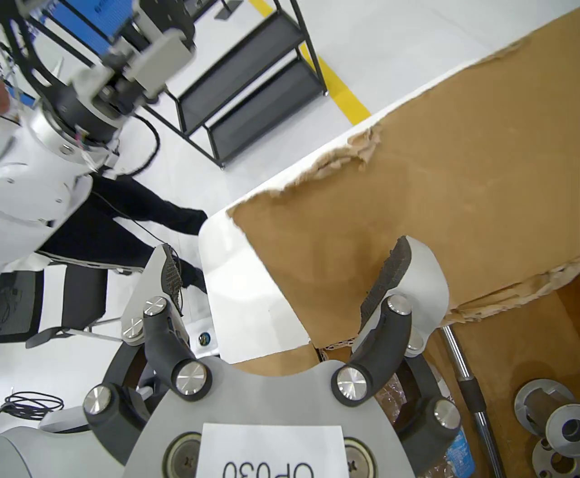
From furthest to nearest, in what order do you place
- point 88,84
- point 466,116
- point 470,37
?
point 470,37
point 466,116
point 88,84

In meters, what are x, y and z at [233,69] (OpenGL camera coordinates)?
(-0.239, 0.871, -1.115)

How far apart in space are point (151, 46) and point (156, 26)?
0.77 inches

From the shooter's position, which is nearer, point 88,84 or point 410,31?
point 88,84

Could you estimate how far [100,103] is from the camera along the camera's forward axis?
0.673 ft

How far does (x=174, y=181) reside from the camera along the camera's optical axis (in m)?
1.64

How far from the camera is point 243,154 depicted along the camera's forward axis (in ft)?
4.58

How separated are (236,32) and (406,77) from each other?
64.81 inches

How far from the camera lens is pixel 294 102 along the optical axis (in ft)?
4.11

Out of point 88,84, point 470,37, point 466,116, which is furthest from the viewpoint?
point 470,37

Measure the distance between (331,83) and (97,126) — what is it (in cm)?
135.6

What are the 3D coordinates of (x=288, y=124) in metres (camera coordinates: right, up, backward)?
(0.059, 0.659, -1.285)

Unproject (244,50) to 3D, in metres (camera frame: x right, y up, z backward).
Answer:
(-0.180, 0.990, -1.117)

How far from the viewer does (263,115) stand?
135.9 cm

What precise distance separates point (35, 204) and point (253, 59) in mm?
1194

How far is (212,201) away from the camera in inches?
56.03

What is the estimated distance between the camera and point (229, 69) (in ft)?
3.71

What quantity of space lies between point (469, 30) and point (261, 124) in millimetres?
1155

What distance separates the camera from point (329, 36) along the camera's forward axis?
4.337 feet

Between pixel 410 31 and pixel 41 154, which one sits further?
pixel 410 31

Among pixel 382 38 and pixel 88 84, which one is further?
pixel 382 38

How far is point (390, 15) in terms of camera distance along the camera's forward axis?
44.24 inches
